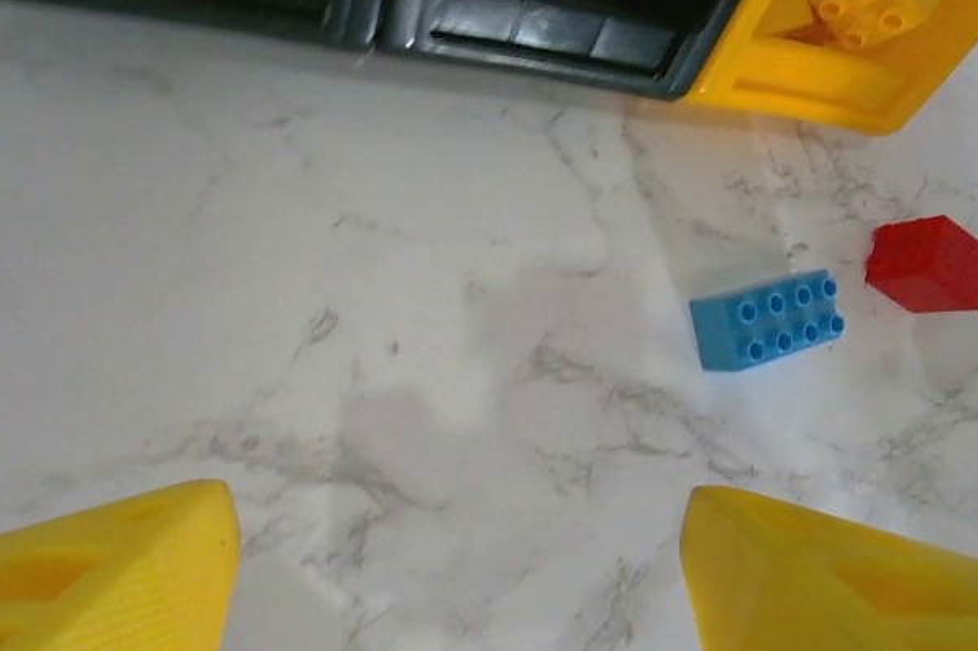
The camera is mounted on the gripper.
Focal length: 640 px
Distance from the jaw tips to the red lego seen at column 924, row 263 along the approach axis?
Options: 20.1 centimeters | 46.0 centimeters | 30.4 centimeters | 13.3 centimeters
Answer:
20.1 centimeters
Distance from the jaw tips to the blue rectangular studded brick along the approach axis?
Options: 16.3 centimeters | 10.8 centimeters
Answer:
16.3 centimeters
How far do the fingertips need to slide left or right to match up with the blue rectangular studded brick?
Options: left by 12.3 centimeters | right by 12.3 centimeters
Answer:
right by 12.3 centimeters
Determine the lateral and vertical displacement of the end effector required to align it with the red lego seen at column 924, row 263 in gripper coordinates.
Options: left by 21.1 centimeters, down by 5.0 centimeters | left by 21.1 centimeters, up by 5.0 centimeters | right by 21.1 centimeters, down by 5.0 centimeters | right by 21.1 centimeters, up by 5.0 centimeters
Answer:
right by 21.1 centimeters, down by 5.0 centimeters
